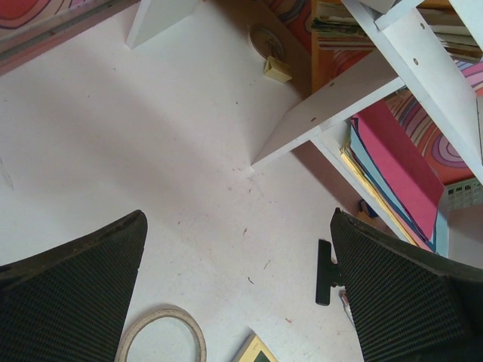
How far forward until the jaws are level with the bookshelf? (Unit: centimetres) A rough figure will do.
About 17 cm.
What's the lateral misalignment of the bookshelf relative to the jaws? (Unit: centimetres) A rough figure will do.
15 cm to the right.
